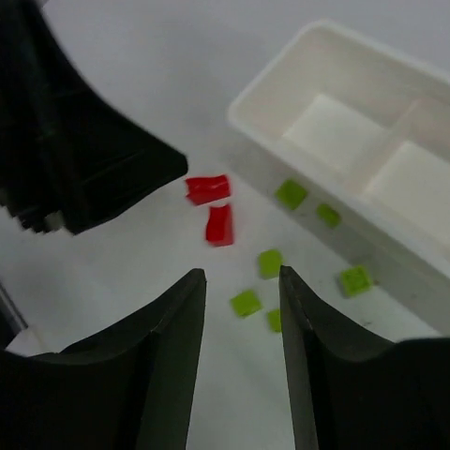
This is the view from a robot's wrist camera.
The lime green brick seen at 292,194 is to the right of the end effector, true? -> yes
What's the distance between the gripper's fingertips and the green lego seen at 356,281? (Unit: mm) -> 112 millimetres, roughly.
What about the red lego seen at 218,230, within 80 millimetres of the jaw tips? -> no
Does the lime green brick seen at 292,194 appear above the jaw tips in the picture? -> Yes.
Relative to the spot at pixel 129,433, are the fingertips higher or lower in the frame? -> In the frame, the fingertips appear higher than the spot at pixel 129,433.
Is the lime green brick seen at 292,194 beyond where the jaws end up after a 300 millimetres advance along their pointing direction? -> no
